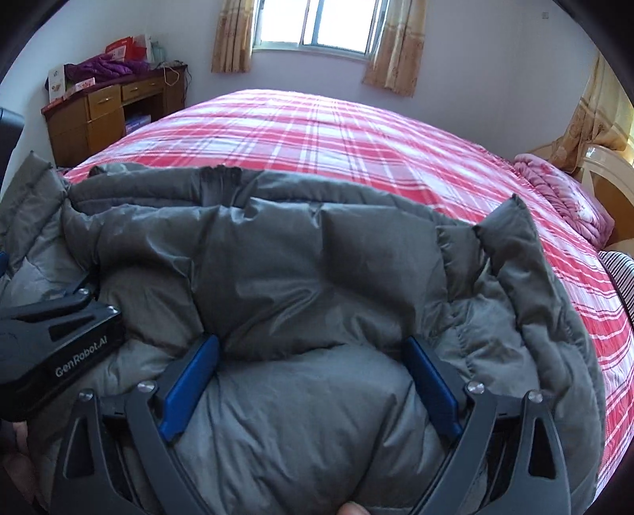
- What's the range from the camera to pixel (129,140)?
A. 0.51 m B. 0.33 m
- B. 0.33 m
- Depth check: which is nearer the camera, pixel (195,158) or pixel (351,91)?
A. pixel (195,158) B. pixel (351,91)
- A. pixel (195,158)
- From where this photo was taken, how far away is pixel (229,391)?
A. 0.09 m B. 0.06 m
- A. 0.09 m
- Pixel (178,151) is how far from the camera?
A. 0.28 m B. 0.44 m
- A. 0.28 m
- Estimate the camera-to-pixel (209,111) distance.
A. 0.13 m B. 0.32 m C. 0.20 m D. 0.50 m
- D. 0.50 m
